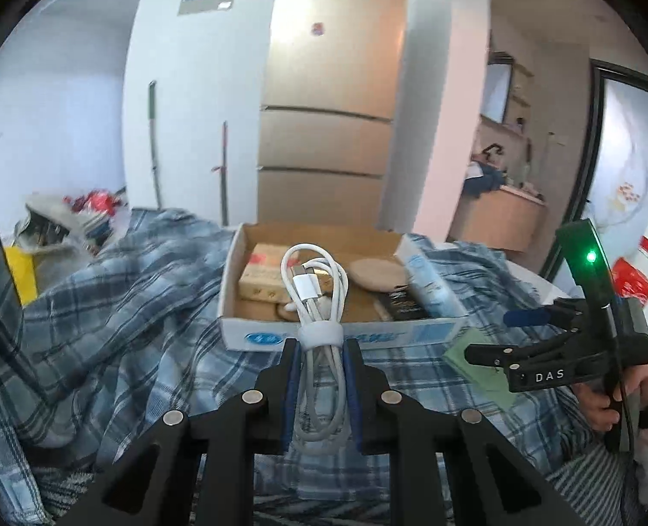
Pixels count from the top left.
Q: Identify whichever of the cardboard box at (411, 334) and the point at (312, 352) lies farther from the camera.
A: the cardboard box at (411, 334)
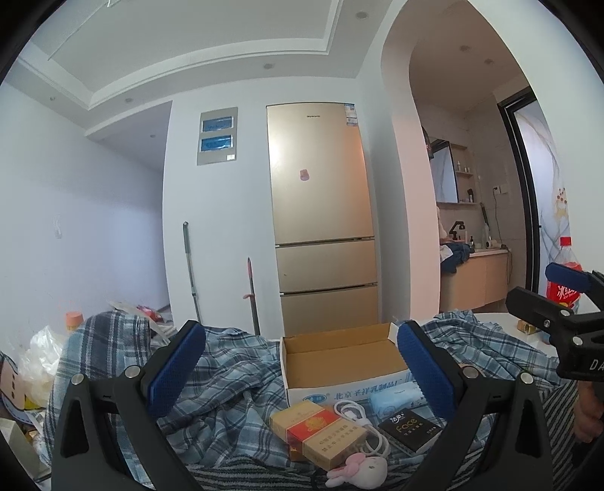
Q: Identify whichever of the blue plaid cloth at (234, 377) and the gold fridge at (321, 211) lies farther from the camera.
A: the gold fridge
